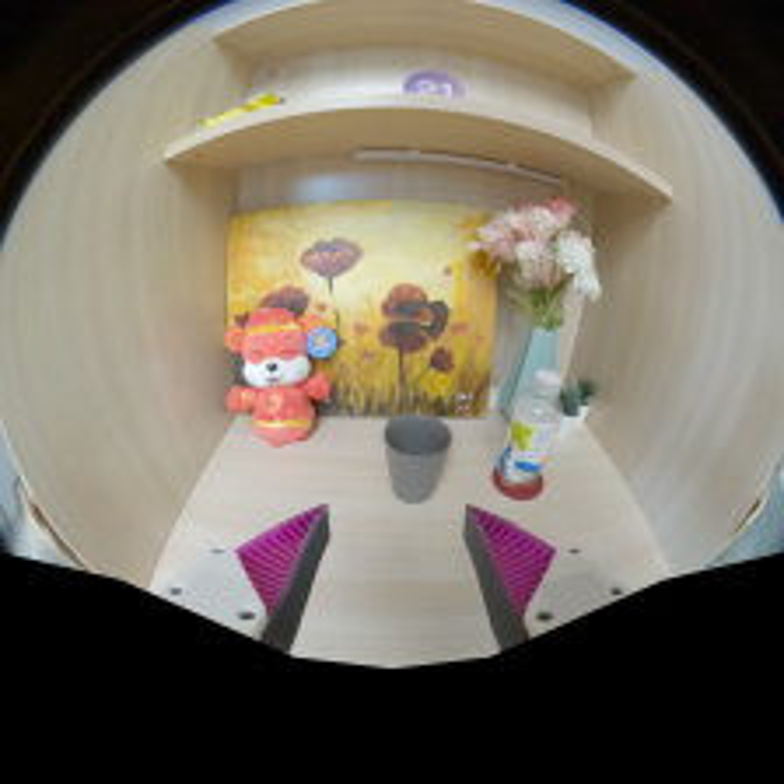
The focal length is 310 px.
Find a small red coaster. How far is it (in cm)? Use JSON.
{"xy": [512, 491], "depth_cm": 42.2}
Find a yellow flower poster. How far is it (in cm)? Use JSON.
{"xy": [407, 299], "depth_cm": 51.2}
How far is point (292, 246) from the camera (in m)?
0.482
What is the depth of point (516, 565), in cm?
9.5
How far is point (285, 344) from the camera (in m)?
0.451
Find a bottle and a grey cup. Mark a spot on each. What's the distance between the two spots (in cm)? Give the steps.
Bottle: at (533, 414), depth ≈ 36.3 cm
Grey cup: at (418, 446), depth ≈ 43.7 cm
Gap in the image plane ≈ 15.2 cm
Depth gap = 43.7 - 36.3 = 7.4 cm
Total distance = sqrt(gap in the image plane^2 + depth gap^2) = sqrt(15.2^2 + 7.4^2) = 16.9 cm
